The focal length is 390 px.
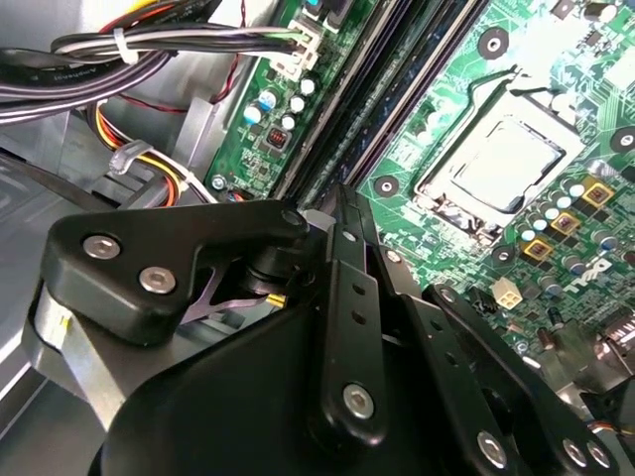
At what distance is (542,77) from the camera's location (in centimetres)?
16.3

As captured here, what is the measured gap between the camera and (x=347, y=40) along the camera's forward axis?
162 mm

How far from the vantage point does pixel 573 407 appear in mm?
221

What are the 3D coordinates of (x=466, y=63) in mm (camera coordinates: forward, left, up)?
(163, -63, 72)

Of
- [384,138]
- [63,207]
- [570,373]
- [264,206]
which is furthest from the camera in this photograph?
[570,373]

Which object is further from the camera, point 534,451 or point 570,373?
point 570,373

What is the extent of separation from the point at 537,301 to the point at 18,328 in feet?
0.789

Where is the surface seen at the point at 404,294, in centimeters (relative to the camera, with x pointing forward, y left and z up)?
(11.1, -2.5, -1.6)

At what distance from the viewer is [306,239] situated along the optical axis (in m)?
0.119

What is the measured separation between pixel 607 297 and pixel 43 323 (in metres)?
0.260

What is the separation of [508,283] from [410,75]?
0.411 ft

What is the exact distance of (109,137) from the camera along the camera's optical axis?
0.169 meters

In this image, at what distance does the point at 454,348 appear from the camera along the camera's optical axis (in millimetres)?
88

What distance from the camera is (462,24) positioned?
0.496ft

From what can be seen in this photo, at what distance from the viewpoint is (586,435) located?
83 mm

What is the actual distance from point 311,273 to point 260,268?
0.014 metres

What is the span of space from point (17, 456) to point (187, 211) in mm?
157

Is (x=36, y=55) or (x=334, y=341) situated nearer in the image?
(x=334, y=341)

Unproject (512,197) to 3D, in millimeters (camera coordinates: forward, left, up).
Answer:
(186, -94, 18)

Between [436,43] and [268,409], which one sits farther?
[436,43]

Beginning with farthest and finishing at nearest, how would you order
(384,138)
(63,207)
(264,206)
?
(384,138) → (63,207) → (264,206)

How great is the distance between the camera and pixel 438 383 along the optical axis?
0.245ft

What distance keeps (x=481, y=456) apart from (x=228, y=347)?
4.5 centimetres
